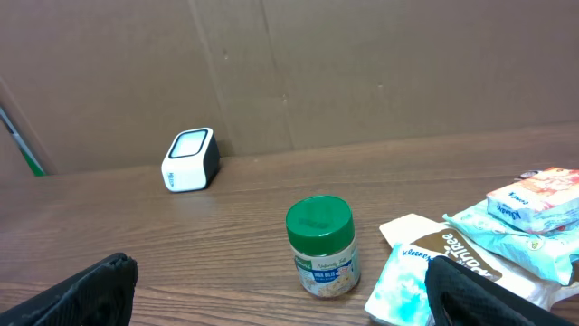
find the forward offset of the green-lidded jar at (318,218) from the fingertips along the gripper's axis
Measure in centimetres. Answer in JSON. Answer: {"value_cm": 16.0}
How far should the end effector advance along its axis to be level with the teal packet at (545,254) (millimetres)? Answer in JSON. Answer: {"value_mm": 98}
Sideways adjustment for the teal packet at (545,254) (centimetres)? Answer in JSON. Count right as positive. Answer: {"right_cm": 19.2}
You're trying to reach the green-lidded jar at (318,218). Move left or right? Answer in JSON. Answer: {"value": "right"}
